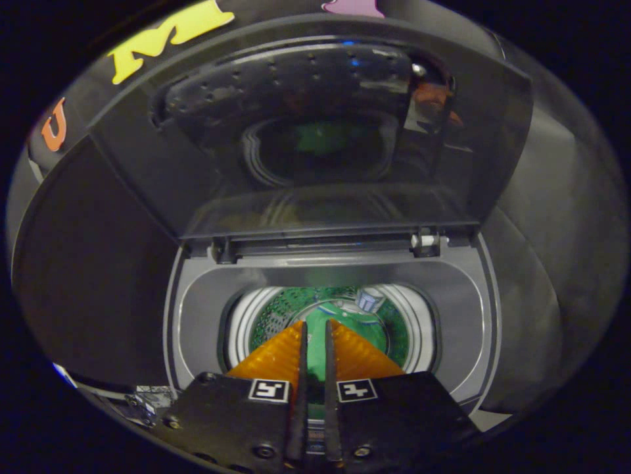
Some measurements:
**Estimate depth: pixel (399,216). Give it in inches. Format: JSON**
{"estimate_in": 8.1}

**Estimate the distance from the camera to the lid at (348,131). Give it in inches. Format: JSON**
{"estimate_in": 5.1}

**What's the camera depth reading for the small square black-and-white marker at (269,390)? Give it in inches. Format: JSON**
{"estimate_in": 2.1}

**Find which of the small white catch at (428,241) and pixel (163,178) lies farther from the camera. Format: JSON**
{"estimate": "small white catch at (428,241)"}

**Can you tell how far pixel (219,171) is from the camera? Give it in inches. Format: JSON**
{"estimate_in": 6.3}

